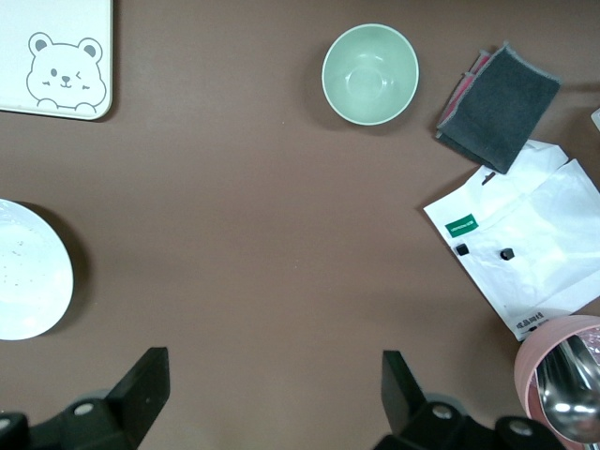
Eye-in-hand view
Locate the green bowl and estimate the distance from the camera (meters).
(369, 75), 0.493 meters
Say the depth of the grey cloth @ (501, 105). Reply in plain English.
Around 0.489 meters.
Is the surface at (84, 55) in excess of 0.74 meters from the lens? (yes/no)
no
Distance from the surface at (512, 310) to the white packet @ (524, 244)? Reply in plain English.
About 0.106 meters, straight-line.
